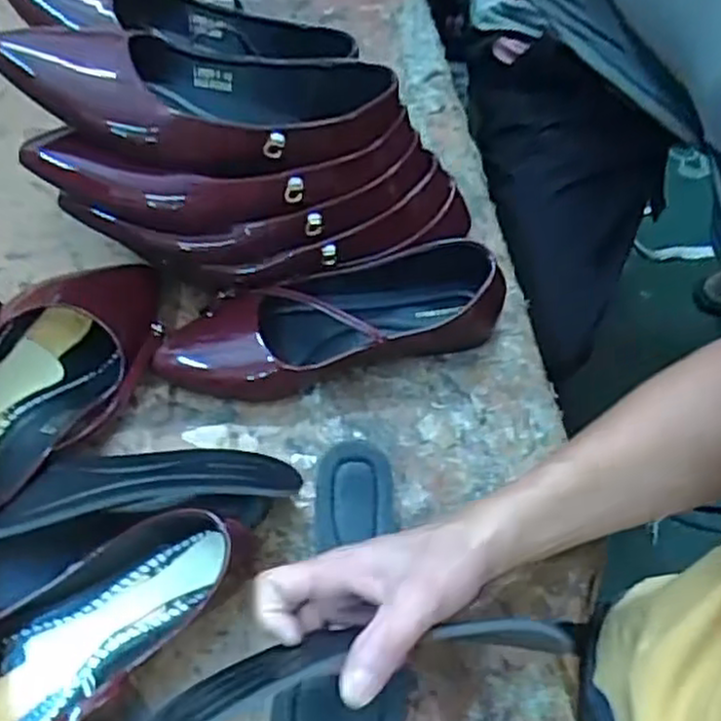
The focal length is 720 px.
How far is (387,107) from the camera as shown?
0.524 m

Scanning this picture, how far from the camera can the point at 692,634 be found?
0.436 m

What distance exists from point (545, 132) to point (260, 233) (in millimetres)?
493

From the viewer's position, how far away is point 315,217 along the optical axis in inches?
20.94

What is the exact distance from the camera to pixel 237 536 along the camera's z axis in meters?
0.437

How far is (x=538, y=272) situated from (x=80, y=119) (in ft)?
1.748

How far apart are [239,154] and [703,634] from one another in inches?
16.48

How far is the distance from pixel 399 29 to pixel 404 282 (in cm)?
34.6

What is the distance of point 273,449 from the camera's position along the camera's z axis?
0.520m

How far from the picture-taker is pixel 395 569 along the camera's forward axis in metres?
0.370

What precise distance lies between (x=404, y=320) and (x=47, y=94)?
0.285m

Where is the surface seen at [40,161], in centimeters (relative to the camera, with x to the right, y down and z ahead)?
(-20.8, -12.4, 47.9)

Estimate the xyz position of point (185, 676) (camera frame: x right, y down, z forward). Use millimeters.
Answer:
(-115, 207, 434)

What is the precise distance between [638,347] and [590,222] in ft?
2.489

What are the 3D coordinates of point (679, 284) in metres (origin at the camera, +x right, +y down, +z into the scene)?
(0.651, -0.140, 1.587)

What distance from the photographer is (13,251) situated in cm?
61.7

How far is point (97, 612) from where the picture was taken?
16.94 inches

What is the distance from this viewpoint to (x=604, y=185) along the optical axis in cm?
91.4
